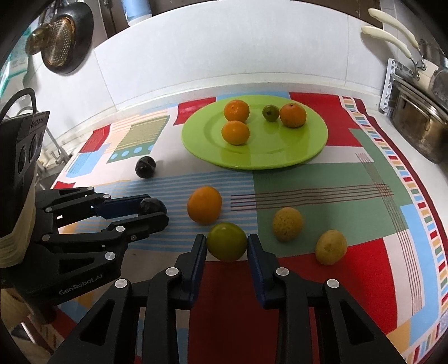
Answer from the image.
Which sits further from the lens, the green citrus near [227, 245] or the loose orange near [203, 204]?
The loose orange.
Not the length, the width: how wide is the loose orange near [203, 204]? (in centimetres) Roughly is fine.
3 centimetres.
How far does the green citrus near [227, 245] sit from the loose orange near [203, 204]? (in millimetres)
48 millimetres.
